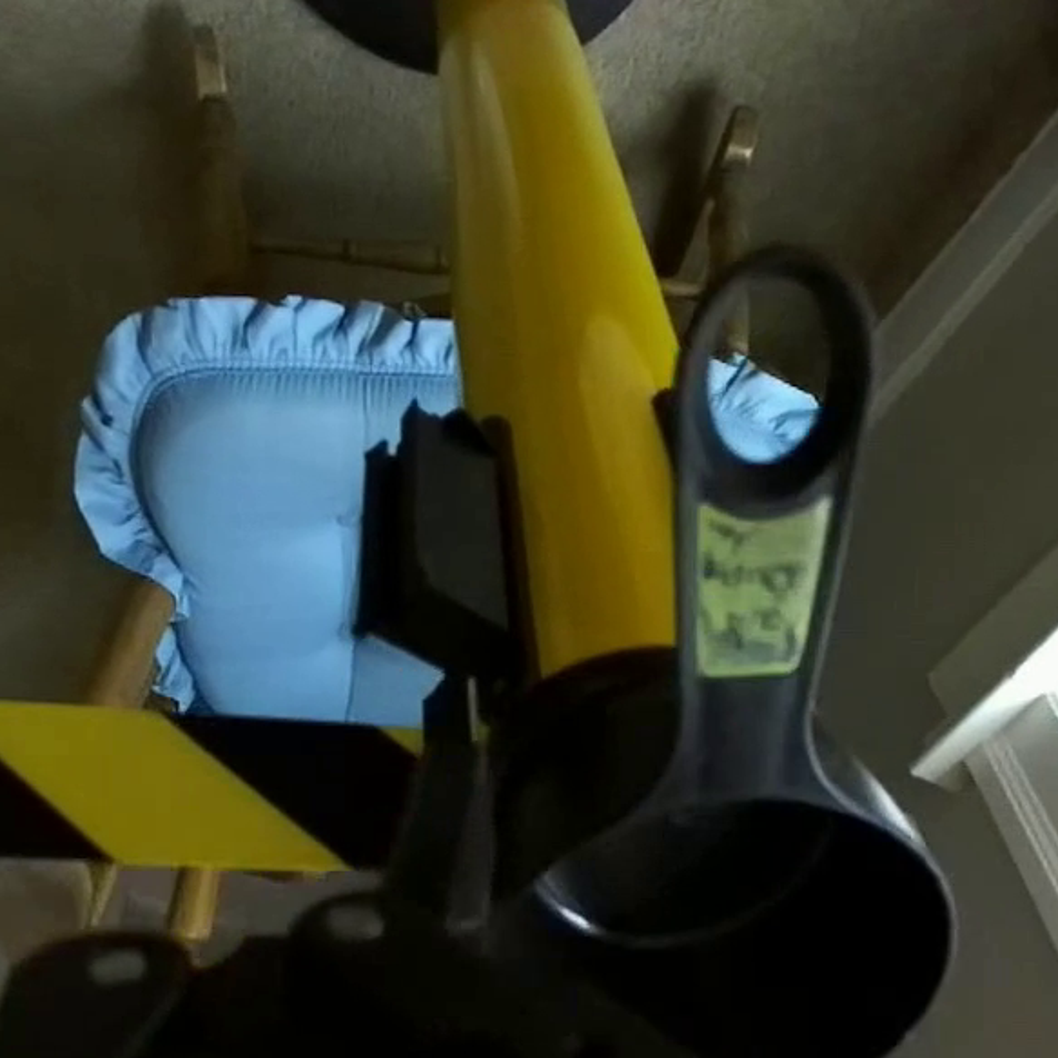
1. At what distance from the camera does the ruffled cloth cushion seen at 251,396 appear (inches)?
32
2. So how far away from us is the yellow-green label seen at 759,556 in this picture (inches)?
7
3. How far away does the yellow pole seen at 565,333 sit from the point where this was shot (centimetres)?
32
